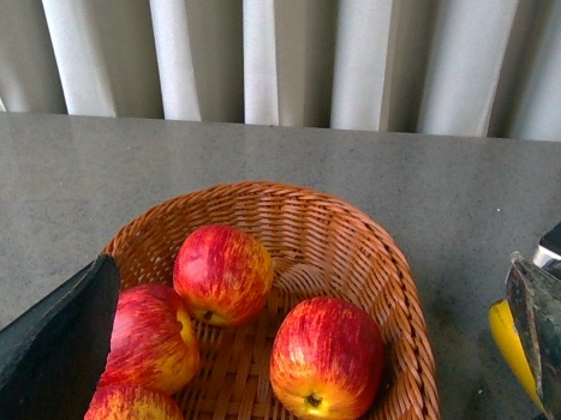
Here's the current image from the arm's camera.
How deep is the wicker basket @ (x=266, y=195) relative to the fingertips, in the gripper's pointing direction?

11.4 inches

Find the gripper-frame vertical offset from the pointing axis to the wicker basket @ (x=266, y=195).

Down 6.6 inches

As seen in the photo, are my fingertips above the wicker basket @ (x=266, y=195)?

No

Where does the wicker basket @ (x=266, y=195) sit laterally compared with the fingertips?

Left 0.3 inches

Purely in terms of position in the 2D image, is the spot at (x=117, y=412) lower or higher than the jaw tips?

Lower

